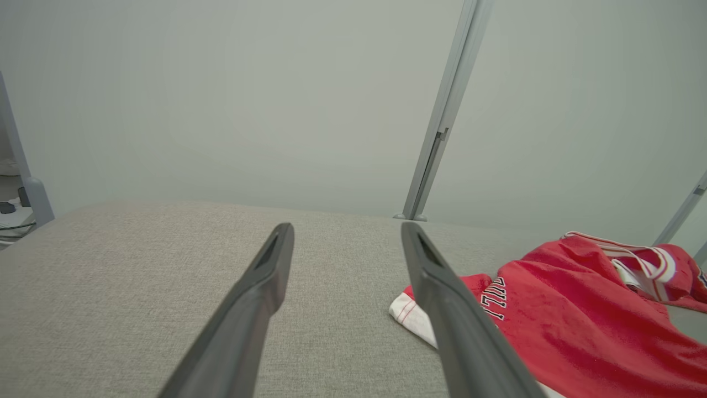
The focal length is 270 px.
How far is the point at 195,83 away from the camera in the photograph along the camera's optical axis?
1.900 feet

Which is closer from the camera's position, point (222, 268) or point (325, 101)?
point (222, 268)

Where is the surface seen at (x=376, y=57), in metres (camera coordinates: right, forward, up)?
(0.043, 0.614, 0.349)

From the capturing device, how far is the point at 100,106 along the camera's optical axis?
1.871 feet

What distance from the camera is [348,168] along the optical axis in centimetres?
72.7

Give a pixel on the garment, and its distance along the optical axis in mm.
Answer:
(563, 321), 254 mm

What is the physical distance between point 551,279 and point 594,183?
0.80 m

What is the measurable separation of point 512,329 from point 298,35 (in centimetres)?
64.2

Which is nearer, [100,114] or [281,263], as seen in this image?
[281,263]

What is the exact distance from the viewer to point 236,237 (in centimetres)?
33.9

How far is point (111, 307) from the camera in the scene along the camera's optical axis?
220mm

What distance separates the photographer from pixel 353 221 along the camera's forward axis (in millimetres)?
443

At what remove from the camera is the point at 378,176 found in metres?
0.75

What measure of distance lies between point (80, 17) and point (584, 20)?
1.12 metres

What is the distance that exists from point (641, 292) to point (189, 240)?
0.62 meters

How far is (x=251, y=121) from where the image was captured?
0.63m

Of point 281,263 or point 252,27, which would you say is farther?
point 252,27

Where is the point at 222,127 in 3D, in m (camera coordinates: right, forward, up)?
(-0.321, 0.632, 0.196)
